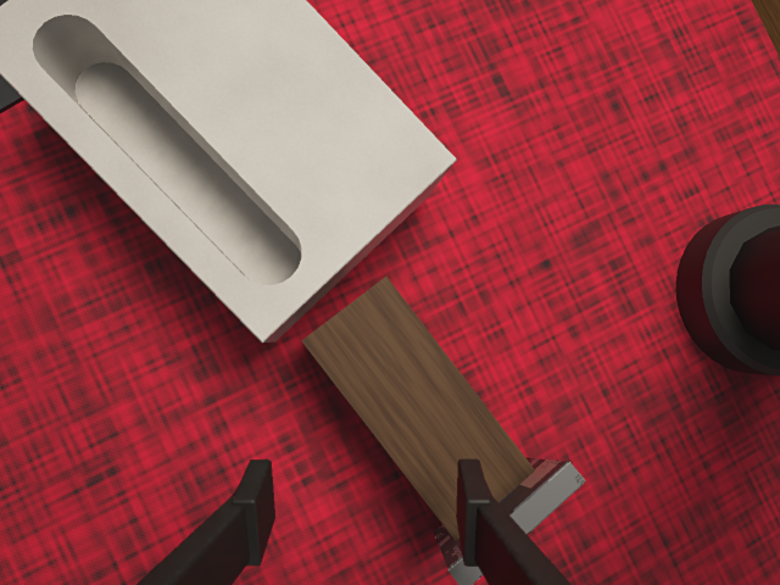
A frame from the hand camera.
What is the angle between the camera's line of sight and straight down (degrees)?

9°

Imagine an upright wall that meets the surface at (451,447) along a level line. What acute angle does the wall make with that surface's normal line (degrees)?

0°

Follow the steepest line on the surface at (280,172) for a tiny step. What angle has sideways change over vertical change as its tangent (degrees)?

90°

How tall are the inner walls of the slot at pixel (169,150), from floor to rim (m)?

0.034 m

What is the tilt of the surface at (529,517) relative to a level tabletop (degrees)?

14°

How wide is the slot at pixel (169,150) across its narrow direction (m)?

0.025 m

